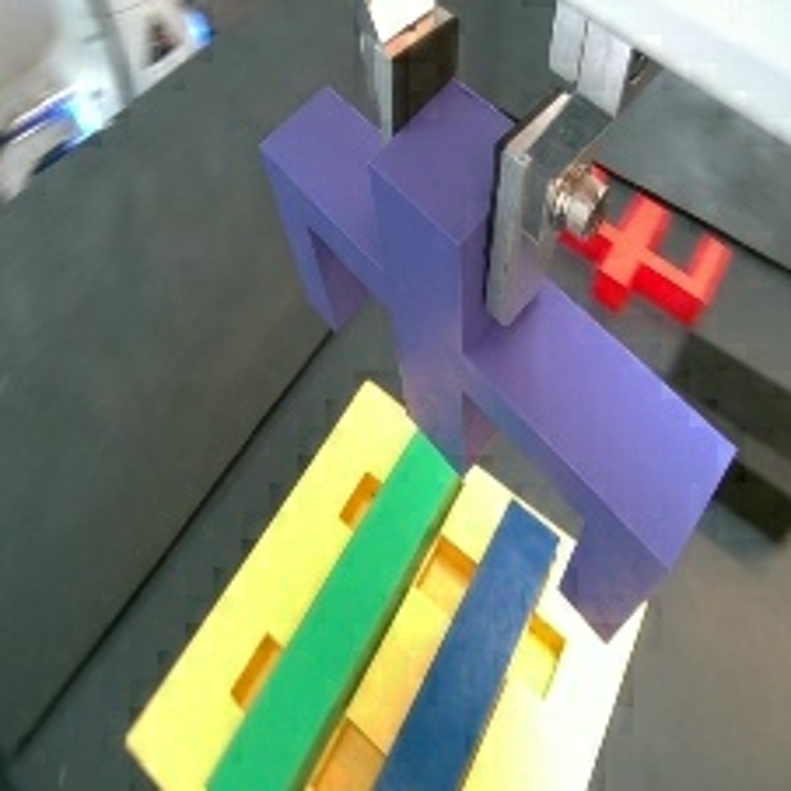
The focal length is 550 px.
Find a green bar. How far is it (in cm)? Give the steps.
Position in the image: (278, 747)
Opposite edges: (312, 610), (372, 646)
Apparent size = sqrt((372 - 312)**2 + (646 - 610)**2) = 70 px
True size ~ 3.9 cm
Depth = focal length * true size / apparent size = 550 * 3.9 / 70 = 30.6 cm
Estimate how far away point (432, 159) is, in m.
0.142
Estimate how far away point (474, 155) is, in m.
0.142
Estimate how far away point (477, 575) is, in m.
0.333
